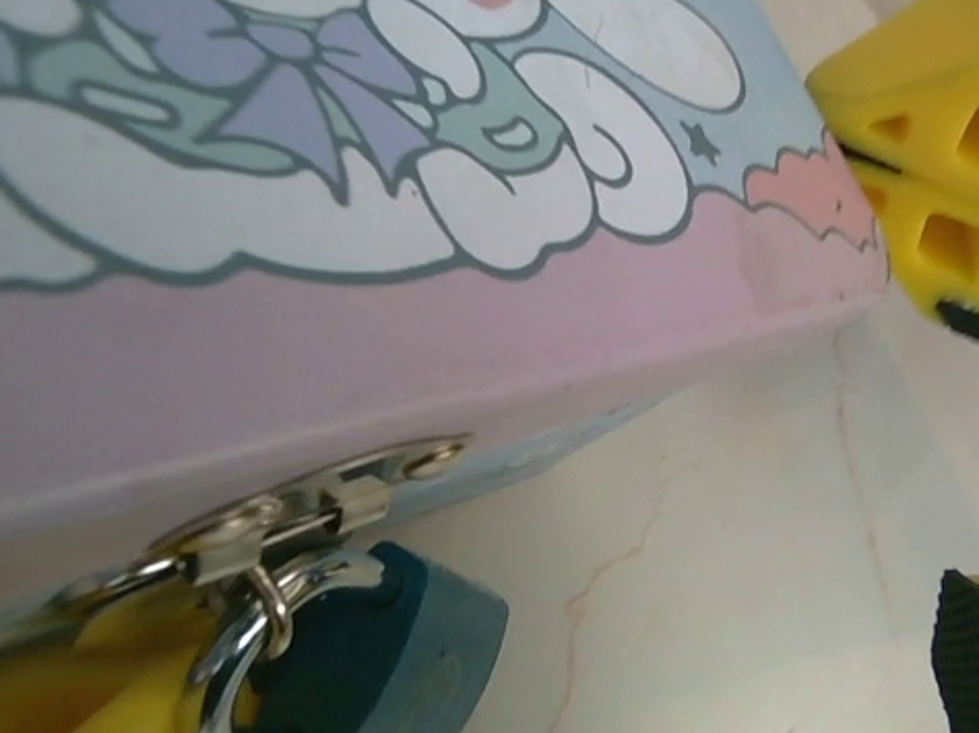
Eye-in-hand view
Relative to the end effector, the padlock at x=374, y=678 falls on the left.
